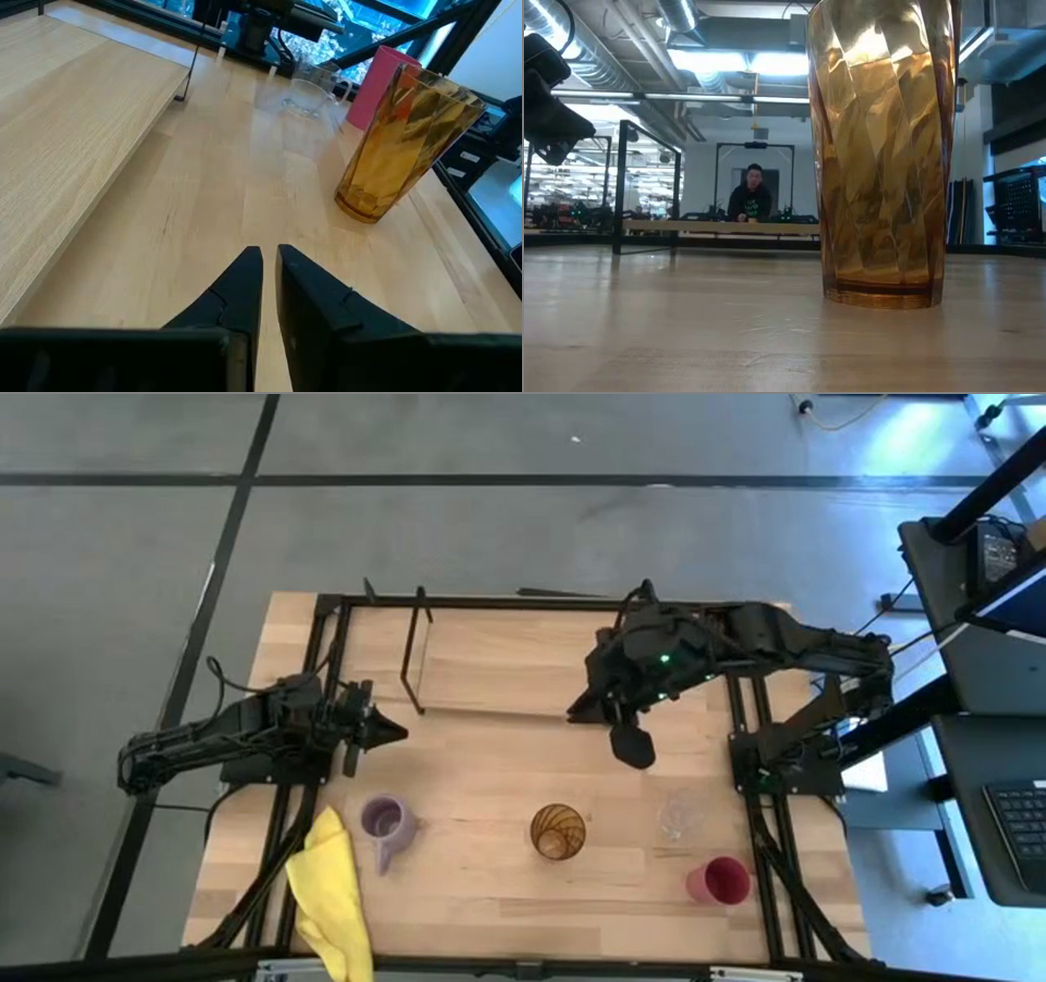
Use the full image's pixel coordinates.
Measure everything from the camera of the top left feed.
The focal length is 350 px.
> How far do you reckon the shelf at pixel (29, 143) is from point (195, 55)?
A. 93 cm
B. 43 cm
B.
> If I'm looking through this camera, how far away is point (215, 191)?
A. 16 cm
B. 78 cm
C. 36 cm
D. 8 cm
C.
> What's the distance to the shelf at pixel (29, 143) from the camera position?
A. 96 cm
B. 12 cm
C. 48 cm
D. 24 cm
D.
